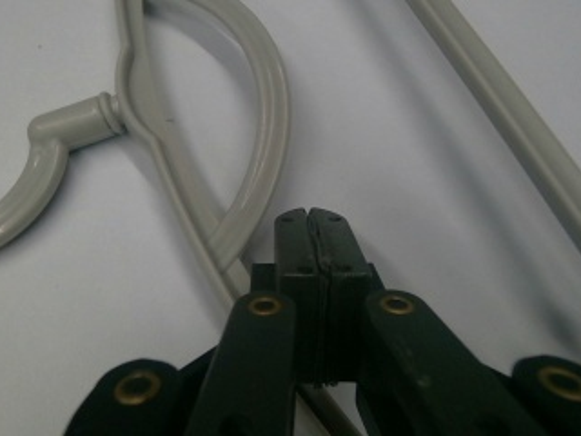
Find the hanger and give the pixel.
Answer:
[244, 191]

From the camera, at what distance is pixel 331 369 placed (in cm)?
7.6

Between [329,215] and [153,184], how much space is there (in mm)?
60

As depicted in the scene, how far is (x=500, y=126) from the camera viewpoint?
0.113 m

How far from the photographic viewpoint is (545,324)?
108 millimetres

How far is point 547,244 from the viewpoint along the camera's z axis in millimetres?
117

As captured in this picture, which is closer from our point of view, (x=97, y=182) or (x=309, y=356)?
(x=309, y=356)

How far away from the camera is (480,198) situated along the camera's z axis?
12.2 centimetres

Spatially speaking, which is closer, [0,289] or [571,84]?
[0,289]

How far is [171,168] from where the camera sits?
11.3 centimetres

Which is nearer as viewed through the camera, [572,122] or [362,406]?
[362,406]

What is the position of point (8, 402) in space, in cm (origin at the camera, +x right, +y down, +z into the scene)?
(-7.3, 4.7, 9.8)

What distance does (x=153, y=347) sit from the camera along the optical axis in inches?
4.08

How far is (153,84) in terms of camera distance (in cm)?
12.4

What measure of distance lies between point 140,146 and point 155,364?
0.283ft

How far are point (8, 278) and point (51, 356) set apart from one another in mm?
27

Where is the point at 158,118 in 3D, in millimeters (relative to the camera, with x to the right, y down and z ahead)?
(-40, -30, 119)

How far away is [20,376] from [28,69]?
106 millimetres
